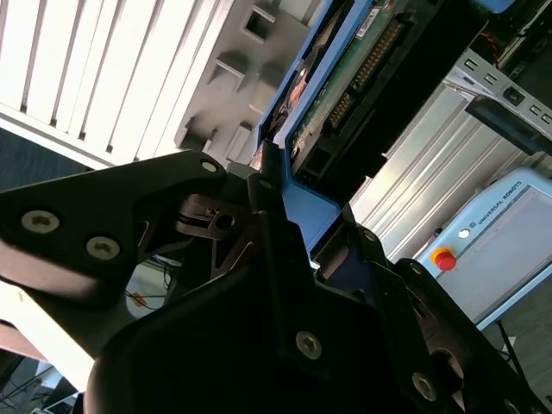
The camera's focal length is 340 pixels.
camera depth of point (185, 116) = 46.0 centimeters.
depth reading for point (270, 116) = 23.3 centimeters.
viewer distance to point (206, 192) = 10.4 centimeters.
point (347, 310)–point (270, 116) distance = 17.1 centimeters.
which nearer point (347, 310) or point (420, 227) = Point (347, 310).
